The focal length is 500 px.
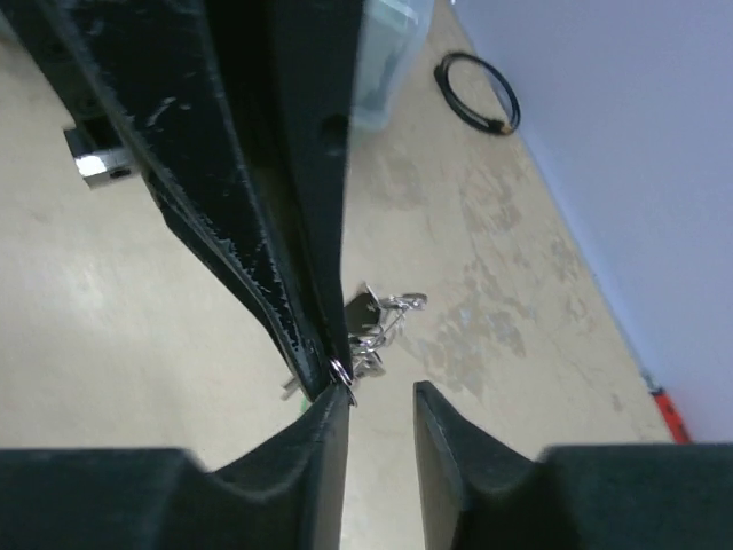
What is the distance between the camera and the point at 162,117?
0.092 metres

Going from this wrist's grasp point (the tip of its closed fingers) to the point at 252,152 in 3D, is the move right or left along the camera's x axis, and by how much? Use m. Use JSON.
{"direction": "left", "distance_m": 0.030}

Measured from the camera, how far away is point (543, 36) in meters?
0.711

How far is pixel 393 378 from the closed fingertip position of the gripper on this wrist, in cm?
35.1

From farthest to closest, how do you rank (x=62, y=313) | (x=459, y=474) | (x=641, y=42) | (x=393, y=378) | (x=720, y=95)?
(x=641, y=42) > (x=720, y=95) > (x=393, y=378) > (x=62, y=313) > (x=459, y=474)

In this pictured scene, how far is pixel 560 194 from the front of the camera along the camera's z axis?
2.392 feet

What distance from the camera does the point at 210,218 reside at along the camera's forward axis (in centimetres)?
11.2

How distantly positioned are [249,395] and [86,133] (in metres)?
0.314

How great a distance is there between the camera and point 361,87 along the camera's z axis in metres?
0.450

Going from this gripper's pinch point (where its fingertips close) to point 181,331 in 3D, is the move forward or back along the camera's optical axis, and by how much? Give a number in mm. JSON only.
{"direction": "forward", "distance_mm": 276}

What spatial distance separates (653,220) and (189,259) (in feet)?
1.858

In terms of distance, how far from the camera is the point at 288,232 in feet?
0.416

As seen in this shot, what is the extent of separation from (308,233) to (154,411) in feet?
1.076

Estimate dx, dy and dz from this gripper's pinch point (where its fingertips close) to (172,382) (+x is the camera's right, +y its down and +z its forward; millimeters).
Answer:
(-161, 58, 257)

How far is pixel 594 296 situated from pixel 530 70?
35.0cm

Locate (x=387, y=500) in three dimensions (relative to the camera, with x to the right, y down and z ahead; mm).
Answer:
(19, 200, 439)

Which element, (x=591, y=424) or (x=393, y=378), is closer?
(x=393, y=378)

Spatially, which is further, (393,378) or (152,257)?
(393,378)

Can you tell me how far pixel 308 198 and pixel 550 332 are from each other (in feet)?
1.810

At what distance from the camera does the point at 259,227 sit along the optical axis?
0.389 ft

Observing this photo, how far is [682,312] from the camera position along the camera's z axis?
2.052 ft

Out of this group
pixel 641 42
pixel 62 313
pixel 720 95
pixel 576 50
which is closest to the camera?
pixel 62 313

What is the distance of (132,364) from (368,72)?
12.28 inches

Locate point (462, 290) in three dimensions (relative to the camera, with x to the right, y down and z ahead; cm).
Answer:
(11.1, 1.8, 57.3)

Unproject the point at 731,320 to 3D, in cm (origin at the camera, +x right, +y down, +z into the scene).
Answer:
(44.3, 5.5, 57.8)

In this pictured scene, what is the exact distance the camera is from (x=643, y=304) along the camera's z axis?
666 mm

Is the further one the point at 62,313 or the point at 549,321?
the point at 549,321
